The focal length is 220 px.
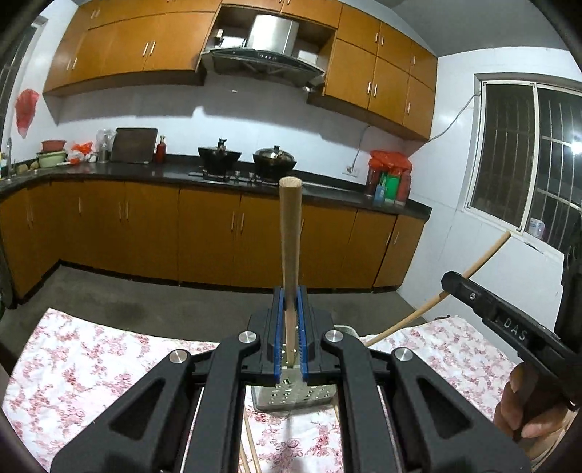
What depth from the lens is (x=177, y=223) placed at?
49.85 inches

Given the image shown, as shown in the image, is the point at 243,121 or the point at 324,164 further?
the point at 324,164

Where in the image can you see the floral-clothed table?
(91, 364)

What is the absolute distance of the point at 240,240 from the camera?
1.412 metres

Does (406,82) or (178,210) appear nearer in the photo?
(178,210)

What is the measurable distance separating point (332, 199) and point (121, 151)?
5.742ft

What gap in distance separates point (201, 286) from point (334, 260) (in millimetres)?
1000

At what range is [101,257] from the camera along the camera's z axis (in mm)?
1192

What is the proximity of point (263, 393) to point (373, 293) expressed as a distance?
1.880 meters

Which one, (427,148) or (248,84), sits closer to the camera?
(248,84)

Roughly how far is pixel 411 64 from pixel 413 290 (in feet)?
6.944

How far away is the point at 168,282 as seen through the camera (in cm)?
144.5

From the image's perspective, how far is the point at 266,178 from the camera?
5.016ft

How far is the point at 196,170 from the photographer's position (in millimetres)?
1460

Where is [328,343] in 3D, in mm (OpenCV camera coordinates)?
(13, 38, 72)

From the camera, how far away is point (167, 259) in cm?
133.3

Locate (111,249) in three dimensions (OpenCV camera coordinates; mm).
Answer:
(-1243, 89, 1194)

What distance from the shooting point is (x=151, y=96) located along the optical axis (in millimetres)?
1345
